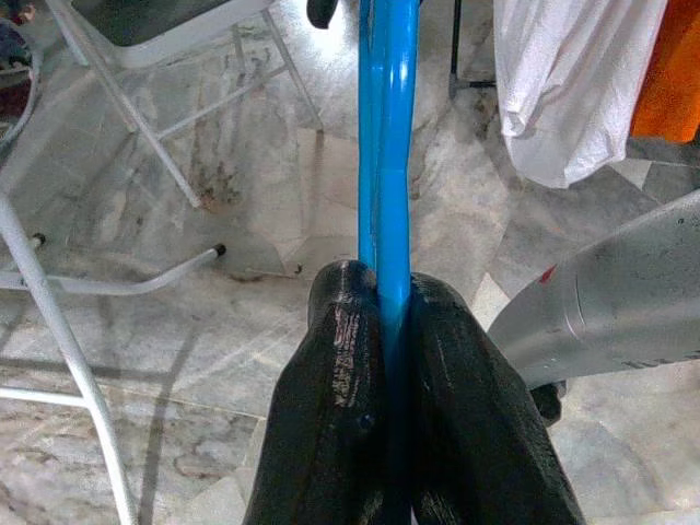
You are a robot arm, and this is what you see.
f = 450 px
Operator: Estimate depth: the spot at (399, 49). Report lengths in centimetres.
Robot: ~7.8 cm
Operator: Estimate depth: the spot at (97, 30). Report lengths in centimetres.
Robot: ~89.9 cm
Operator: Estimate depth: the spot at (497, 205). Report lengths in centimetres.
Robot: ~107.0 cm
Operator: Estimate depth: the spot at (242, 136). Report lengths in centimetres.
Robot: ~128.9 cm
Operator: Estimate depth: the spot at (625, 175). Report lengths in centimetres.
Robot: ~108.0 cm
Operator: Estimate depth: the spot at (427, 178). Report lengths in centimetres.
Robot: ~113.5 cm
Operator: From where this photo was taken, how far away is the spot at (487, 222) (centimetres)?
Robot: ~104.4 cm
